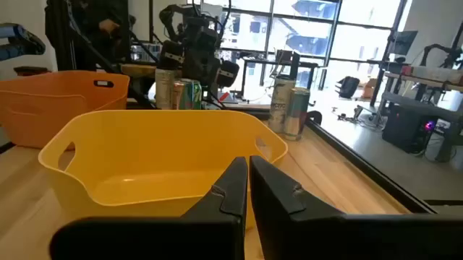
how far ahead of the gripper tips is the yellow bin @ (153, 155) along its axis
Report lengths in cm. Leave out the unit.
26.6
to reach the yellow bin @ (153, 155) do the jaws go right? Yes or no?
no
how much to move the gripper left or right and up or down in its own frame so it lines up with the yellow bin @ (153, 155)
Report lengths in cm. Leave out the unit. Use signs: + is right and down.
(-14.2, 13.0)
